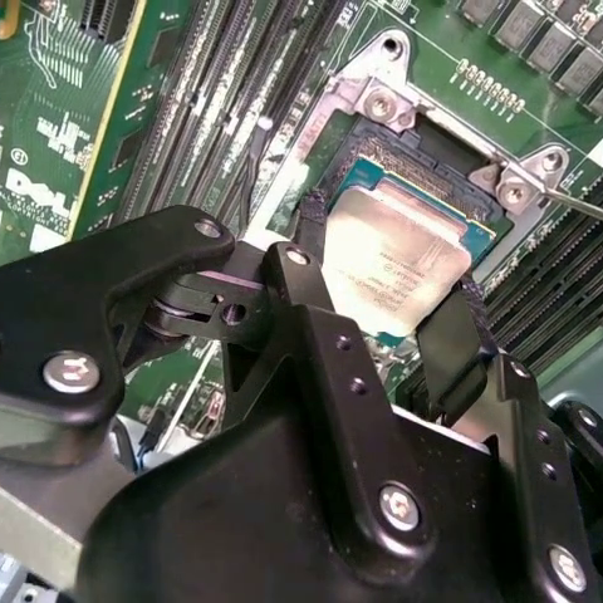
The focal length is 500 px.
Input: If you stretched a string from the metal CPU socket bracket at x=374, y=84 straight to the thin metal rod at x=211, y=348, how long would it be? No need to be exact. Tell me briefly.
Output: Approximately 118mm.
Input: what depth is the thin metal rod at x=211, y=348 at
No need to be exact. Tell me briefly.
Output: About 198mm.
